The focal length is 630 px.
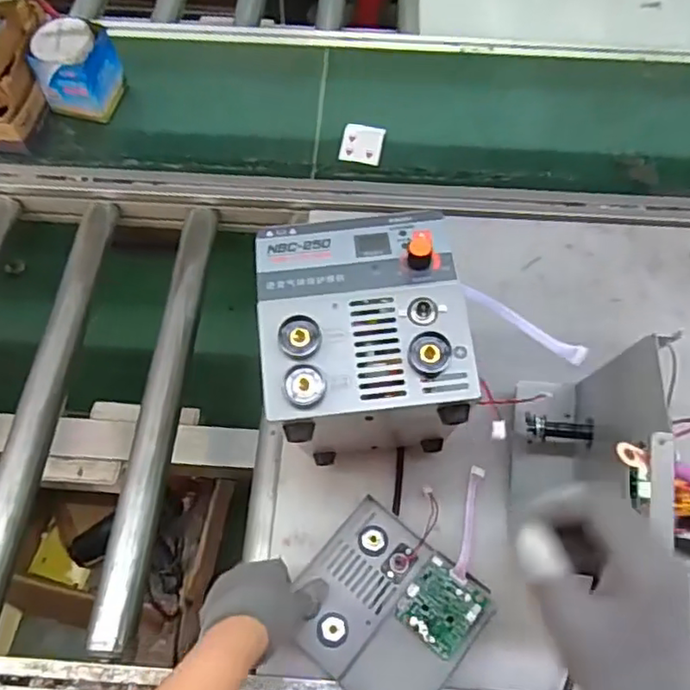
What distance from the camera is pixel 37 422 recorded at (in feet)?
2.471

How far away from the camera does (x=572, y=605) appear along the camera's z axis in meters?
0.312

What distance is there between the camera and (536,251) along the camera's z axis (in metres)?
0.862

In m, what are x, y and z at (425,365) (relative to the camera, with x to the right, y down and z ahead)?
(0.058, 0.015, 0.454)

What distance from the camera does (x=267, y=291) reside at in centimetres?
48.6

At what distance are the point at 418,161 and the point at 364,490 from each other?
0.491 metres

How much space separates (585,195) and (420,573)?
0.604m

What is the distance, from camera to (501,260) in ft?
2.821

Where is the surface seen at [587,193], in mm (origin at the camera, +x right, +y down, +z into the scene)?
(359, -224, 927)

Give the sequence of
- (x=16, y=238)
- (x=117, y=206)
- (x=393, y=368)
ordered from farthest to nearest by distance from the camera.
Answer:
1. (x=16, y=238)
2. (x=117, y=206)
3. (x=393, y=368)

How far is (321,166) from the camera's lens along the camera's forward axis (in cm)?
92.9

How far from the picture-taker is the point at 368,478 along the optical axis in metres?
0.705

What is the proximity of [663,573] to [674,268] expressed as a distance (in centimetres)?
63.9

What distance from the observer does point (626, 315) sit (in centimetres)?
81.6

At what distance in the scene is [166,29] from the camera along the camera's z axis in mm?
1019

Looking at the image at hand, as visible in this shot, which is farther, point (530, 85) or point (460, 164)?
point (530, 85)

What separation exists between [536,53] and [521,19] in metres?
0.136

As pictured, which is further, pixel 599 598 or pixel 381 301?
pixel 381 301

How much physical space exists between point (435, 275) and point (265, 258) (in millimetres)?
135

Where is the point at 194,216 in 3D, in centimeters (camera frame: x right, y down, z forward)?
(-21.6, -18.4, 89.9)

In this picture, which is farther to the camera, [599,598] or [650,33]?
[650,33]

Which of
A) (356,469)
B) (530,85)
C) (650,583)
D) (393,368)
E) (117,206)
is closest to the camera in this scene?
(650,583)

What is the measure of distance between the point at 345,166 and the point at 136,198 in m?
0.314
